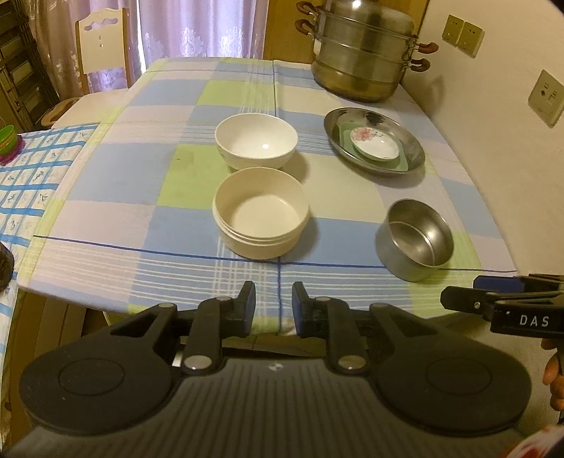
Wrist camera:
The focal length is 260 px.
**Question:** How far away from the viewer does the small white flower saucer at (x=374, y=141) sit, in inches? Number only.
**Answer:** 19.7

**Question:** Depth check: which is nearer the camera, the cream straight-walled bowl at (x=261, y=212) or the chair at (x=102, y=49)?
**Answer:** cream straight-walled bowl

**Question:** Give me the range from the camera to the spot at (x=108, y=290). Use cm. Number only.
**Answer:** 26.8

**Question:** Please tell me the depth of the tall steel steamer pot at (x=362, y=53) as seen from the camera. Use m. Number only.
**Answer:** 0.508

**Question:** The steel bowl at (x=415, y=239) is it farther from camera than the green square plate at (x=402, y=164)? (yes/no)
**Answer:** No

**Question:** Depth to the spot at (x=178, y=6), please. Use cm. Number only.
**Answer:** 112.8

